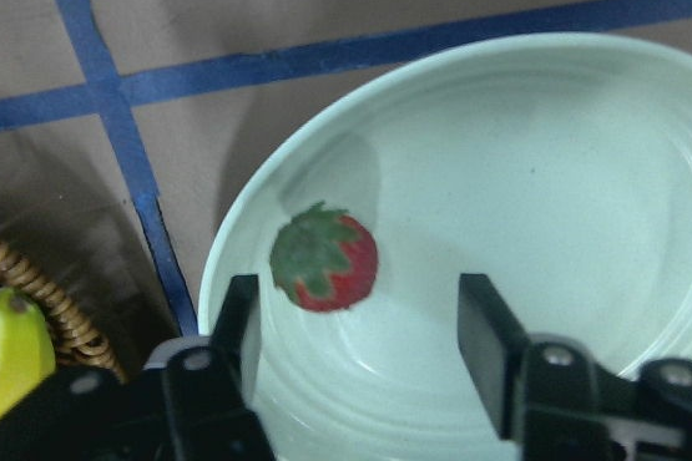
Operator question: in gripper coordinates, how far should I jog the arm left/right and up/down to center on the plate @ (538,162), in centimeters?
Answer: The gripper should go 5.6 cm right and 3.2 cm up.
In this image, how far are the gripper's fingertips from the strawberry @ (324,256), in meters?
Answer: The gap is 0.017 m.
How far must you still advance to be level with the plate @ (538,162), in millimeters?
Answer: The plate @ (538,162) is 31 mm ahead.
